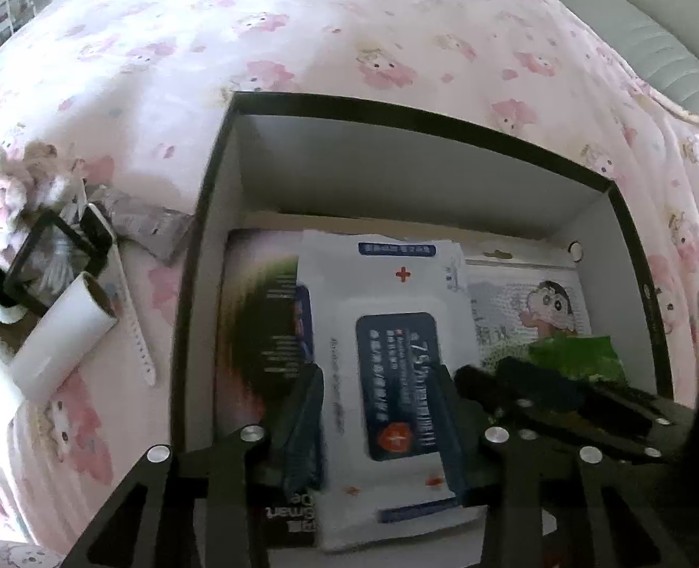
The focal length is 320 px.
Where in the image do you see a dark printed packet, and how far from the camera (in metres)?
(259, 327), 0.169 metres

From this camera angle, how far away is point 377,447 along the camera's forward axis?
146mm

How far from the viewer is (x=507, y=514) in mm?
50

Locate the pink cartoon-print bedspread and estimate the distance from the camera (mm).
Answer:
(321, 32), 330 mm

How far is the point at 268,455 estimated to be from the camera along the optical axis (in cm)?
7.5

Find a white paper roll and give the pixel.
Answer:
(60, 337)

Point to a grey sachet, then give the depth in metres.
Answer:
[154, 222], 0.205 metres

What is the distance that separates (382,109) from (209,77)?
22.1 centimetres

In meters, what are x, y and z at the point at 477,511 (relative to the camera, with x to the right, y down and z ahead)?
(0.073, 0.134, 0.146)

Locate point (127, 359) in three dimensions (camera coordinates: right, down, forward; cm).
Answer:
(-14.8, 4.8, 17.5)

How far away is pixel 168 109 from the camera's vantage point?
239mm

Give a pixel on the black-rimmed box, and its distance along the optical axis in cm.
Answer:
(206,242), 13.8 cm

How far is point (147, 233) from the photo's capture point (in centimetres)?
20.1

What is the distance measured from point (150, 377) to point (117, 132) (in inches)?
8.73

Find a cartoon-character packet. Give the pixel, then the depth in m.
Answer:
[532,306], 0.211 m

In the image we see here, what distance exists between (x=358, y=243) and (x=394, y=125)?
0.238 feet

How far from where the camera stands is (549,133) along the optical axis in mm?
316

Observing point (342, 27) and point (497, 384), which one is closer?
point (497, 384)

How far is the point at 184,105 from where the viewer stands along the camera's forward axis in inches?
9.60

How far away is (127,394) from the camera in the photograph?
16.7 cm

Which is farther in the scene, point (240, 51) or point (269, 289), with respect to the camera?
point (240, 51)

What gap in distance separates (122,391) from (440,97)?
400 millimetres

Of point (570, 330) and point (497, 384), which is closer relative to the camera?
point (497, 384)
